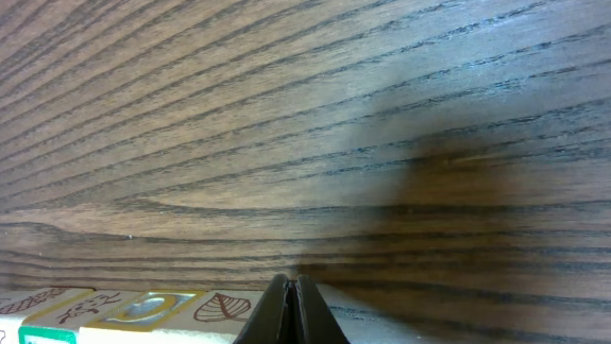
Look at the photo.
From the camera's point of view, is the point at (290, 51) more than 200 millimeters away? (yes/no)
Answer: No
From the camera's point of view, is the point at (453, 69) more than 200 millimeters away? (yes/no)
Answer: No
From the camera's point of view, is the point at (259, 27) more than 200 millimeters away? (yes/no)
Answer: No
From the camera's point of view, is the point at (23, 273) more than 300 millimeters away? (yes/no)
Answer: No
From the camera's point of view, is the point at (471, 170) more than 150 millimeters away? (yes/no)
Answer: No
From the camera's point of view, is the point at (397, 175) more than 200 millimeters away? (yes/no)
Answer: No
